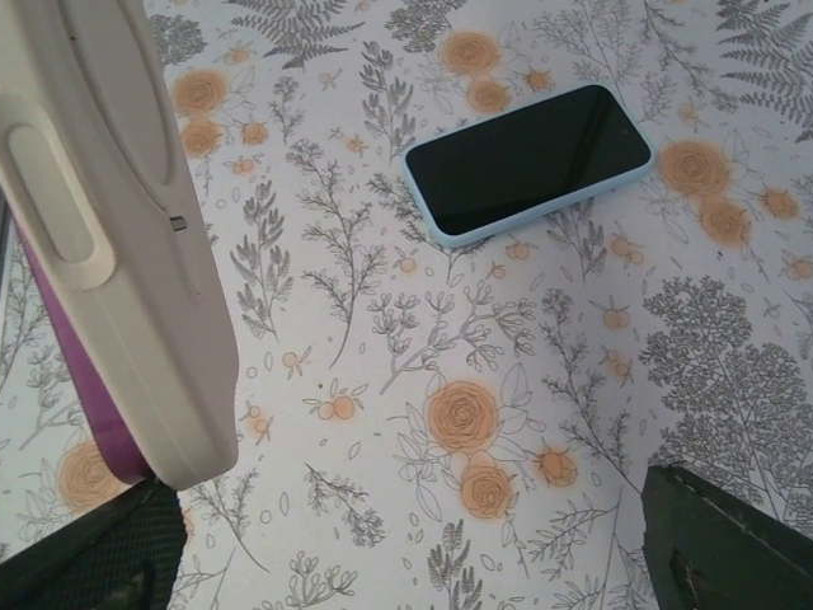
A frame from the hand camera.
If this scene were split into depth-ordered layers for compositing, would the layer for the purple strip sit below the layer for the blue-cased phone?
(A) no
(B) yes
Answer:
(A) no
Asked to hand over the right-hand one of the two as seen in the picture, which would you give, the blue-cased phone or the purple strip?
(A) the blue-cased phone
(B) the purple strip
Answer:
(A) the blue-cased phone
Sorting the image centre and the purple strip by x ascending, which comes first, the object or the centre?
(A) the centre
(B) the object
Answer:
(B) the object
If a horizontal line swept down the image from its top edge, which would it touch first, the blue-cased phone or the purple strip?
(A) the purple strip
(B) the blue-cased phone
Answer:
(B) the blue-cased phone
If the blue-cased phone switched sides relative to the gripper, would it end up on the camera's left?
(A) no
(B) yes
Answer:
(B) yes
